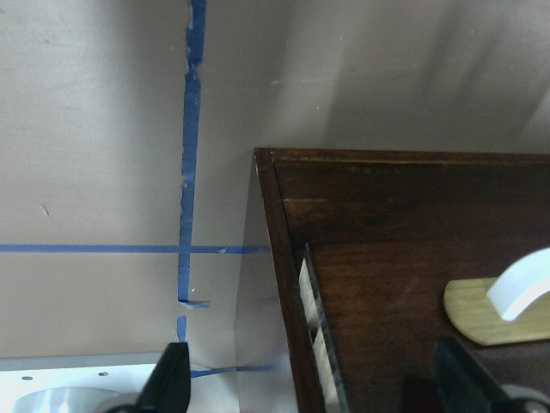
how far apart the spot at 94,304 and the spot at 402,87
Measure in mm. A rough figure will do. 336 millimetres
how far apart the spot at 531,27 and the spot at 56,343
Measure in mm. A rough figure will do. 507 millimetres
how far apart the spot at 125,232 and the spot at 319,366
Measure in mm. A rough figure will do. 218 millimetres
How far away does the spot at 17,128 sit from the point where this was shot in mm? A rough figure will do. 249 millimetres
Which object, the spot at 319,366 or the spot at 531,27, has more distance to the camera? the spot at 531,27
